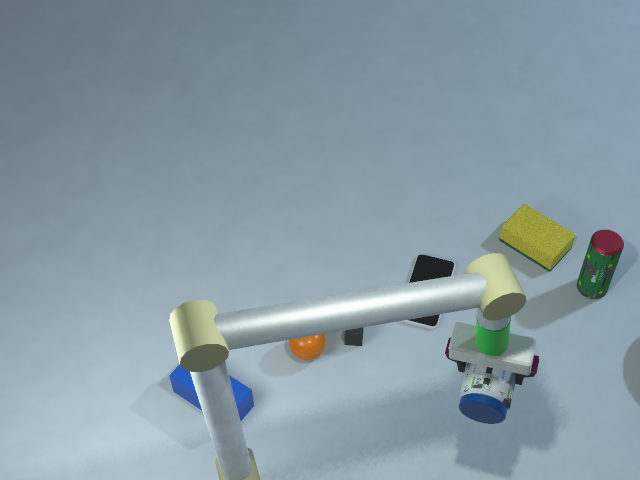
Would point (552,262) be farther from the viewpoint than point (53,99)? True or false? Answer: False
Would the sponge near (536,237) be farther from the viewpoint than point (218,468)? True or false? Answer: True
Would point (421,272) be farther from the viewpoint than point (249,452)? True or false? Answer: True
The sponge near (536,237) to the can near (600,264), how far in m? Leave out the unit. Answer: 0.15
Next, the distance between point (552,262) and point (111,113). I need it in m. Leave out the unit. Answer: 0.91
What's the straight distance from point (218,468) over to point (59,290) in m? Leave out the unit. Answer: 0.52
What depth does the camera see the can near (600,264) at in m? Leave out the unit. Answer: 1.64
